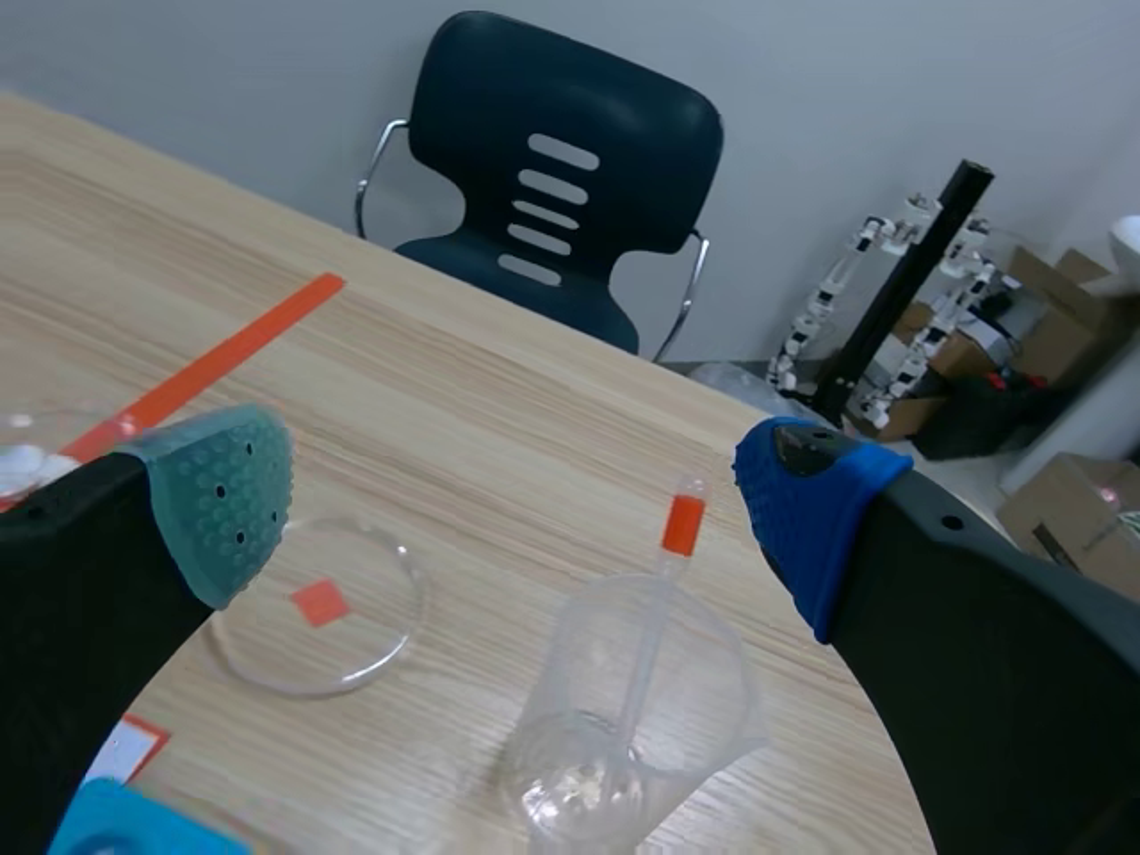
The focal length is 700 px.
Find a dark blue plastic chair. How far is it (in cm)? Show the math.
Pixel: (551, 168)
Edges: (410, 112), (704, 239)
Size in the image = √((704 - 410)² + (239 - 112)²) = 320 px
Physical size ≈ 46.5 cm
Depth = focal length × physical size / size in the image = 700 × 46.5 / 320 = 101.7 cm
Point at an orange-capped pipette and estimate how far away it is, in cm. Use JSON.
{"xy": [681, 529], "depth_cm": 25.3}
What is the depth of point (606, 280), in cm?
118.2
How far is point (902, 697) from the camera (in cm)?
8.8
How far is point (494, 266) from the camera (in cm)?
115.8
